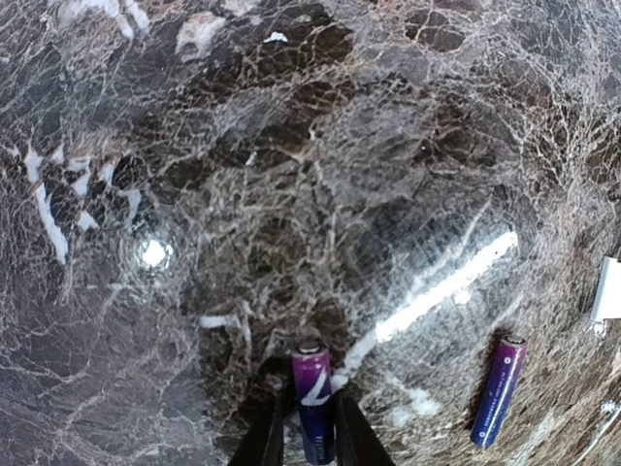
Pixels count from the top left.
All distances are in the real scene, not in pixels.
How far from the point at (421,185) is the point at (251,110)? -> 5.1 cm.
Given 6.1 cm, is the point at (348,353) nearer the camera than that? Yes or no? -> No.
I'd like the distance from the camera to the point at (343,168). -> 8.7 cm.
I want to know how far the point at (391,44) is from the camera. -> 8.3 cm.
